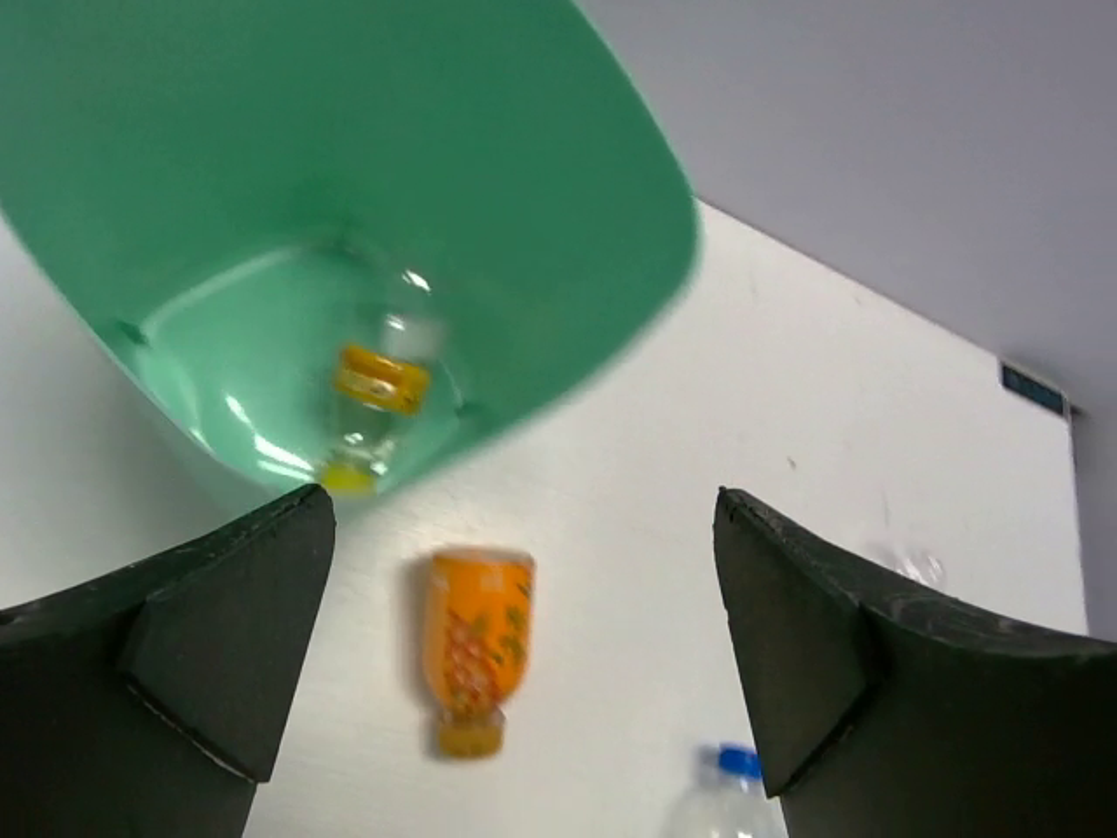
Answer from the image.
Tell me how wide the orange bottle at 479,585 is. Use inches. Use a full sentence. Edge to edge, the orange bottle at 479,585 spans 2.3 inches.
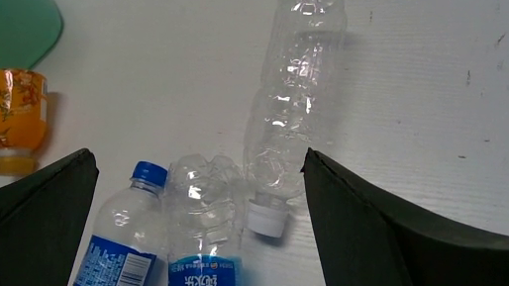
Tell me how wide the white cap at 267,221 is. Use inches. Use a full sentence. Edge to edge, the white cap at 267,221 spans 0.8 inches.
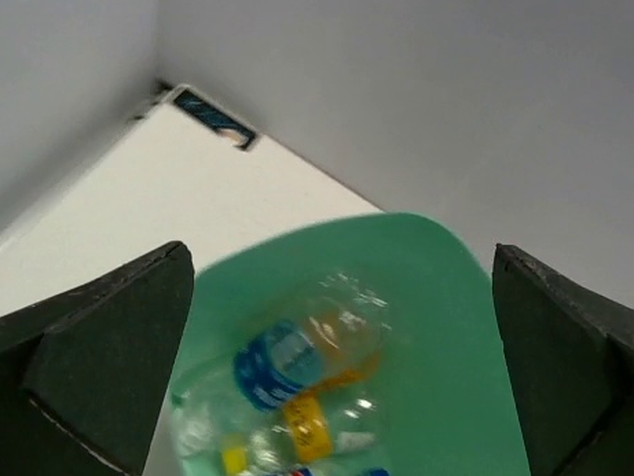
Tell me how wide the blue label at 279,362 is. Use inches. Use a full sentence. Edge to edge, the blue label at 279,362 spans 2.4 inches.
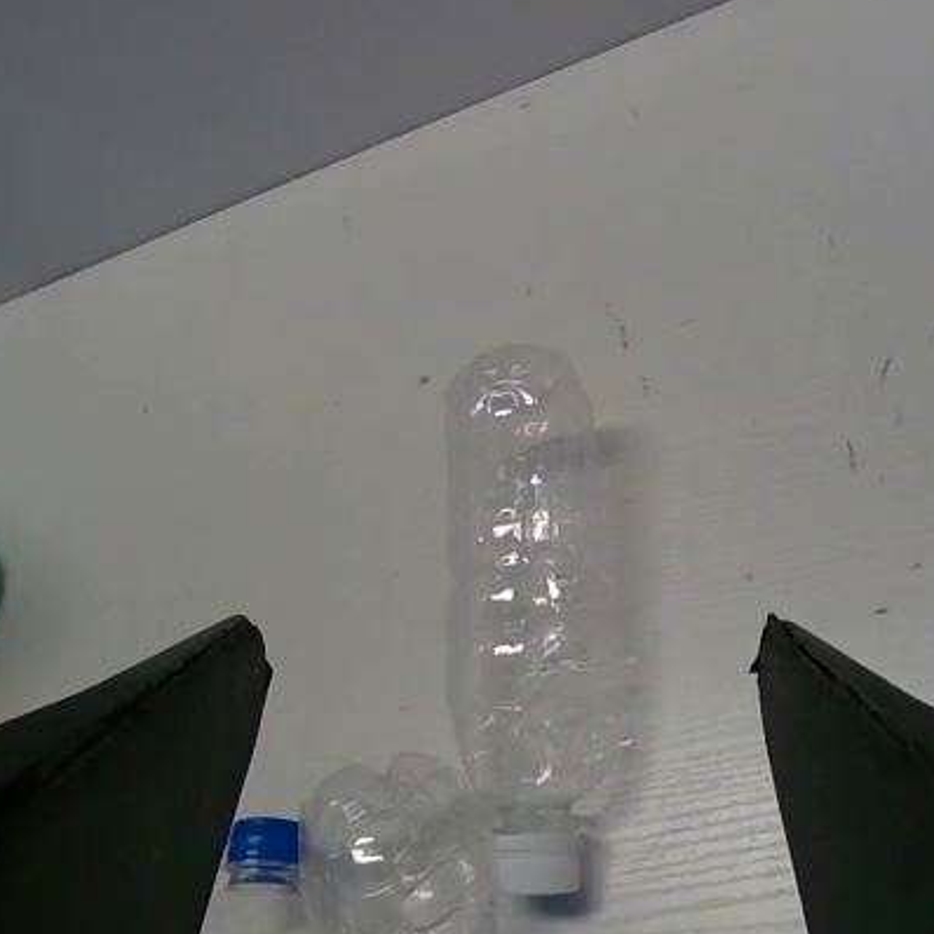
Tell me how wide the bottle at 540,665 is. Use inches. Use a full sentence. Edge to edge, the bottle at 540,665 spans 2.7 inches.
